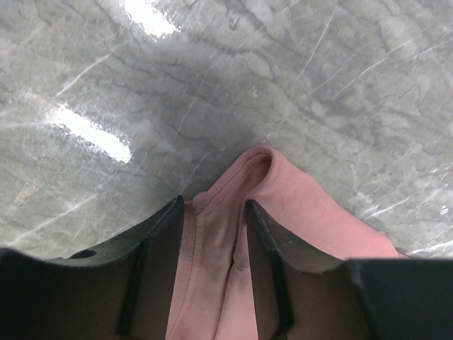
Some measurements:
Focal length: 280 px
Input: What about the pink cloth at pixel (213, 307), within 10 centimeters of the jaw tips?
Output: Yes.
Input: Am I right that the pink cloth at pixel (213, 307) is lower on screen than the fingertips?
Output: Yes.
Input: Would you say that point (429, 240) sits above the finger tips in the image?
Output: No.
